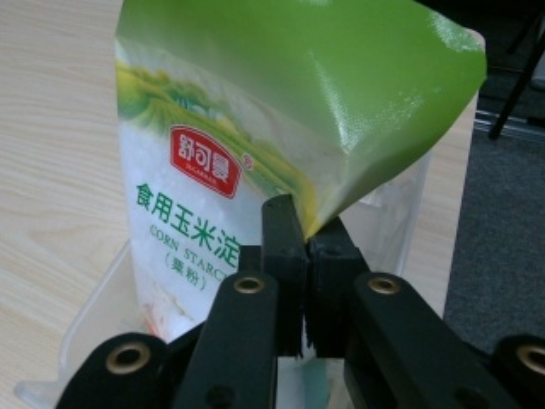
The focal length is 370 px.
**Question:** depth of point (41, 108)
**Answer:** Around 37.5 cm.

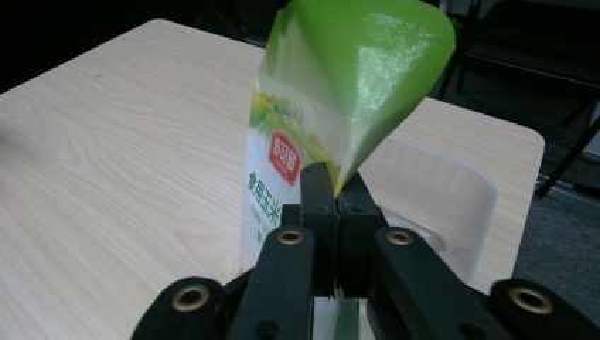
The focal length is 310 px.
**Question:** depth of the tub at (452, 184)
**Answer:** Around 26.9 cm.

